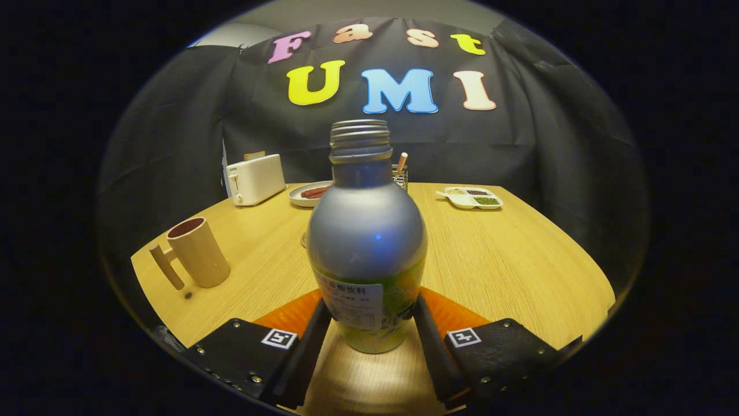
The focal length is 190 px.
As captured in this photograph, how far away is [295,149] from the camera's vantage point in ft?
2.635

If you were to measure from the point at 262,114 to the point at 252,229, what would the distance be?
2.621 ft

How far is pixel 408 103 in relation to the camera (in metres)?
0.642

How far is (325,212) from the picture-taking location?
0.275 ft

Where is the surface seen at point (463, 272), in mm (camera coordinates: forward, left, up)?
(214, -114, -84)

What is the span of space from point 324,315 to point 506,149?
852mm

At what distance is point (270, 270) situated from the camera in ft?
0.803

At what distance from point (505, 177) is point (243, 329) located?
87.9 centimetres

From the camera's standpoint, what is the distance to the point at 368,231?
0.077m

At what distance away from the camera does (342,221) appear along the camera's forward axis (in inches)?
3.11

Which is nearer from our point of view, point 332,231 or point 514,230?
point 332,231

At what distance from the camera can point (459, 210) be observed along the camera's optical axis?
16.21 inches

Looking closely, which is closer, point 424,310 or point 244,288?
point 424,310

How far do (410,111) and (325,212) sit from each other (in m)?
0.768

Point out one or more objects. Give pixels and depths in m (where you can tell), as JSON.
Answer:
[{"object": "cup", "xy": [196, 251]}, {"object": "counter", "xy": [508, 260], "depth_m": 0.216}]

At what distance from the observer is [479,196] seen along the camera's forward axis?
1.522ft

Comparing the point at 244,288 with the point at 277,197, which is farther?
the point at 277,197

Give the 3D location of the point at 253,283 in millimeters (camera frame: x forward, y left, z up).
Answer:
(217, 176, -114)
